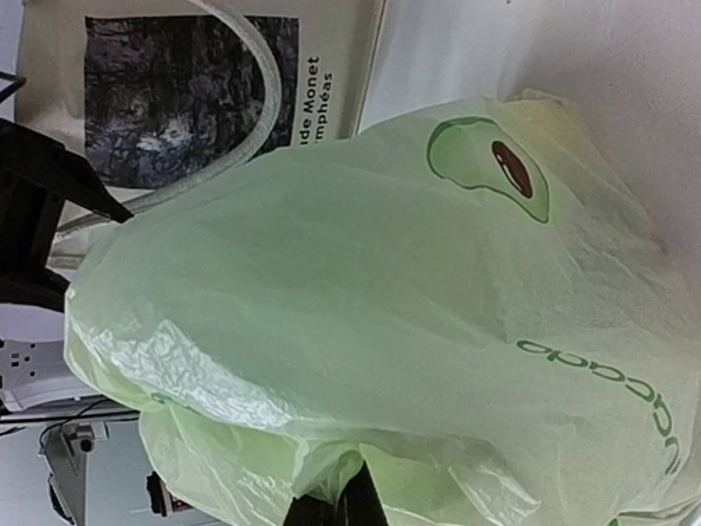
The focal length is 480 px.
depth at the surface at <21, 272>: 21.8 cm
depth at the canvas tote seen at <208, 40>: 31.2 cm
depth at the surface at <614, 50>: 20.1 cm
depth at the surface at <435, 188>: 14.9 cm
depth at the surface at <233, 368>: 9.8 cm
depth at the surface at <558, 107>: 22.7 cm
